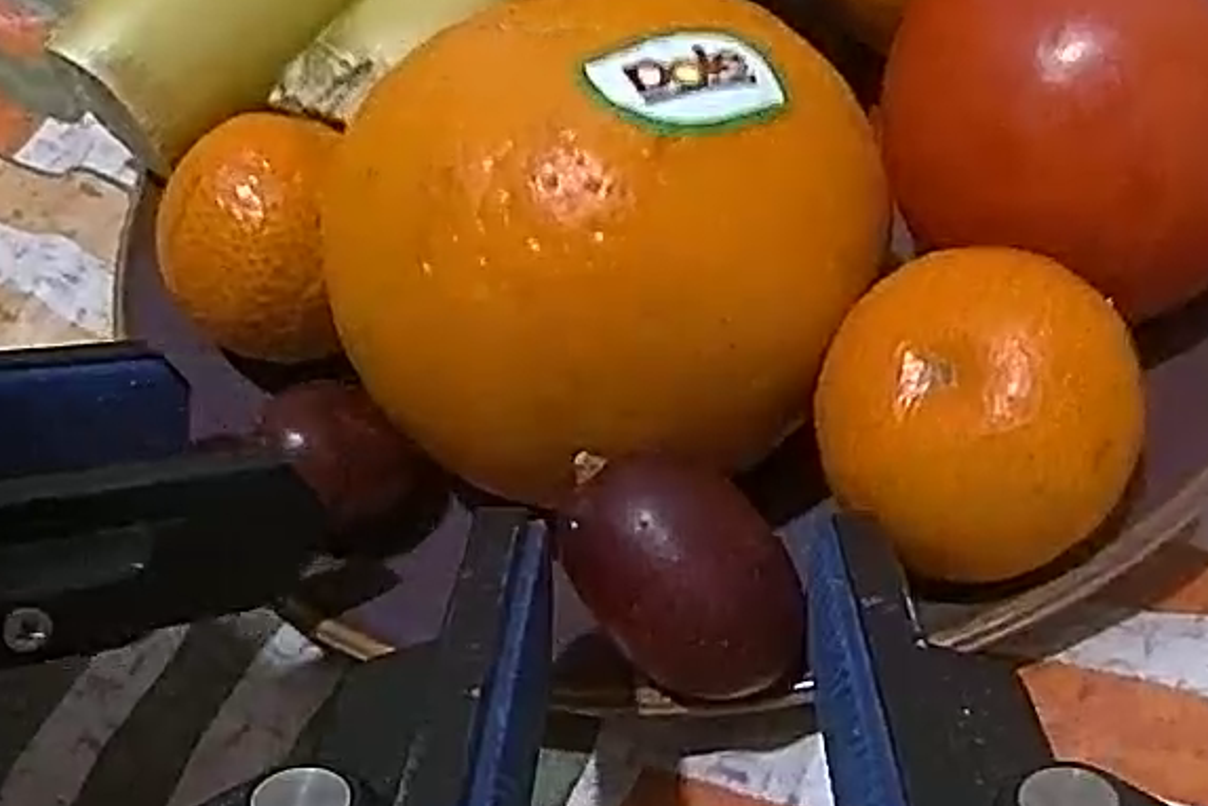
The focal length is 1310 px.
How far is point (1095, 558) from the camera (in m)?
0.129
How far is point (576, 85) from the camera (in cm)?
13.4
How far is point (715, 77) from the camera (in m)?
0.135
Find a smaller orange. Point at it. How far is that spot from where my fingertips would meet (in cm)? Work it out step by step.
Where the fingertips would meet: pixel (677, 601), depth ≈ 12.9 cm
Smaller orange: pixel (241, 264), depth ≈ 17.2 cm
Forward = object depth − fingertip depth = 17.2 − 12.9 = 4.3 cm
Right of the fingertips ≈ -5.9 cm
Down from the fingertips ≈ -3.3 cm
Straight-line distance = √(forward² + right² + down²) = √(4.3² + (-5.9)² + (-3.3)²) = 8.0 cm
